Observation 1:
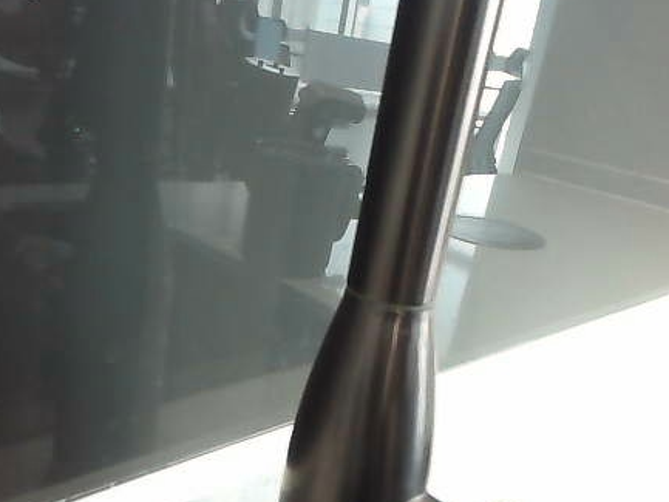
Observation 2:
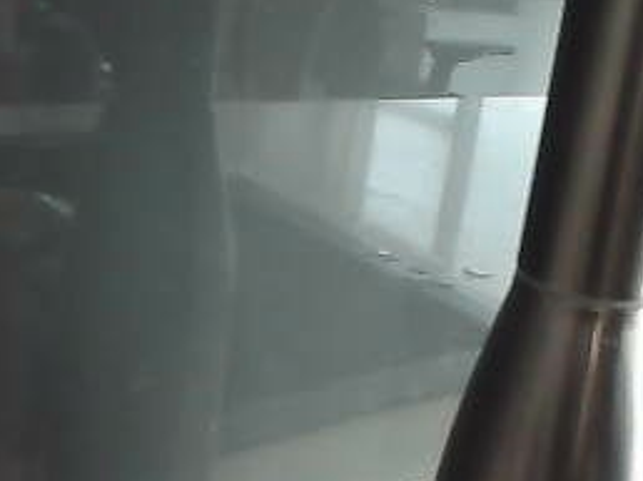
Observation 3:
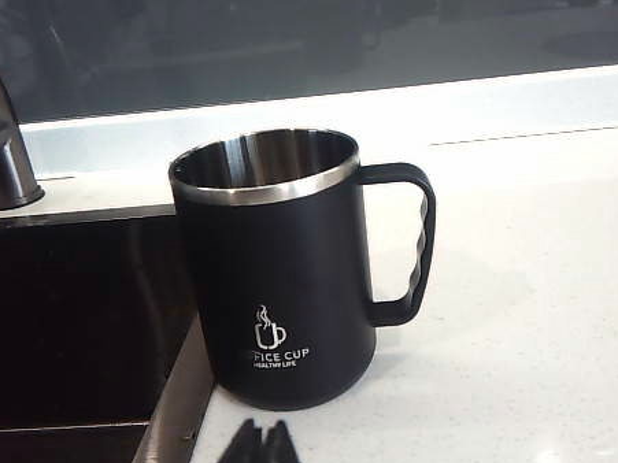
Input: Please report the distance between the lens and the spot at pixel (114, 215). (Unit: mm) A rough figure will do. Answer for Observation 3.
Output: 519
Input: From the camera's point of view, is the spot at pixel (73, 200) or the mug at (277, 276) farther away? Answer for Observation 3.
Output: spot at pixel (73, 200)
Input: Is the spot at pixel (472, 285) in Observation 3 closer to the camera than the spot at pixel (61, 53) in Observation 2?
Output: no
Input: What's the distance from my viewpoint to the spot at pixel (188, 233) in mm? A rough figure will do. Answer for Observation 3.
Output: 261
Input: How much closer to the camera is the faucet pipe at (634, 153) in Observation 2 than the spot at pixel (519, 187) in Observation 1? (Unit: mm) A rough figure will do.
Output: 208
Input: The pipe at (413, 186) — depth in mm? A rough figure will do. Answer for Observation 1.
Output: 167
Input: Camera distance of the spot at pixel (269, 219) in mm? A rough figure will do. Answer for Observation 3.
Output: 238
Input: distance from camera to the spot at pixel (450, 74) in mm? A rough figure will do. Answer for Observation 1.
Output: 160
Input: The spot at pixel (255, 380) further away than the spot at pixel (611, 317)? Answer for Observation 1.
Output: no
